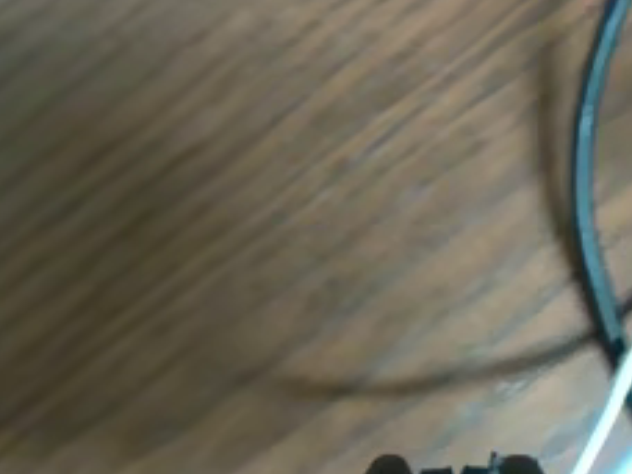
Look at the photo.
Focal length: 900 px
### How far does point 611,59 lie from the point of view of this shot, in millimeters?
183 millimeters

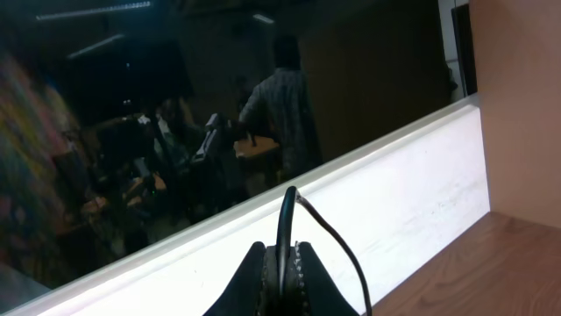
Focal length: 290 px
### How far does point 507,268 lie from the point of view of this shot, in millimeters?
704 millimeters

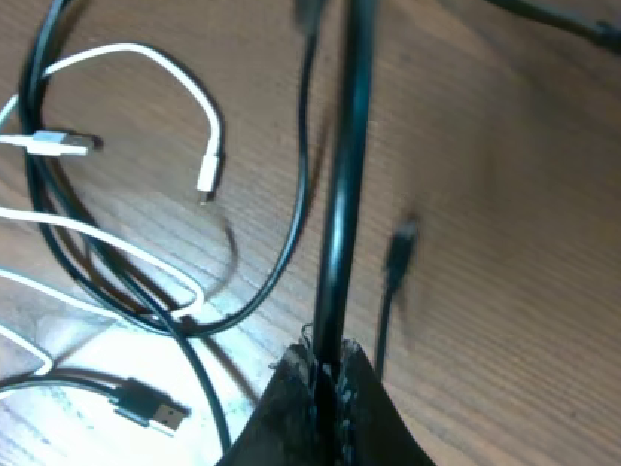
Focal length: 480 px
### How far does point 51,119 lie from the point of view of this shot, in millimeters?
236 millimeters

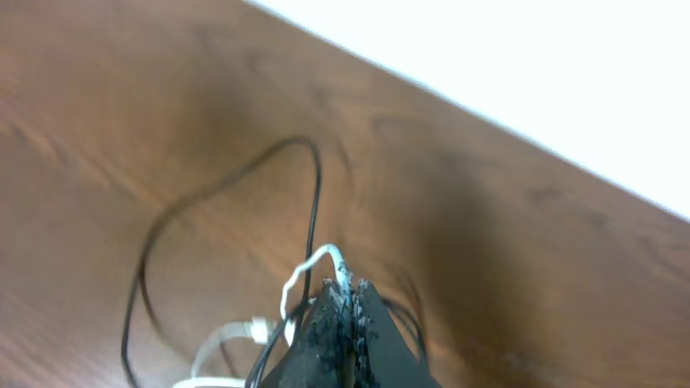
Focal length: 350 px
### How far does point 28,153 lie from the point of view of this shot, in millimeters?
386 millimeters

